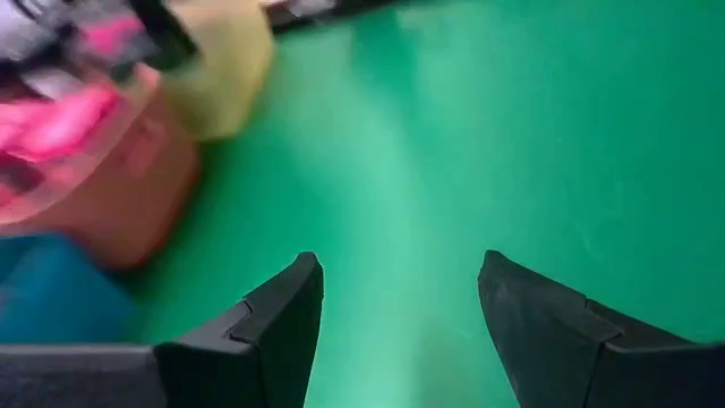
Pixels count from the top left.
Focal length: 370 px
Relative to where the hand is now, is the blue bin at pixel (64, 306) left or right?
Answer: Going by the photo, left.
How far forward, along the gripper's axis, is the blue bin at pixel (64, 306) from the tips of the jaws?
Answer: Approx. 5.9 cm.
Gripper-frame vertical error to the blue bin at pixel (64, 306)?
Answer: You'd move 5.5 cm down.
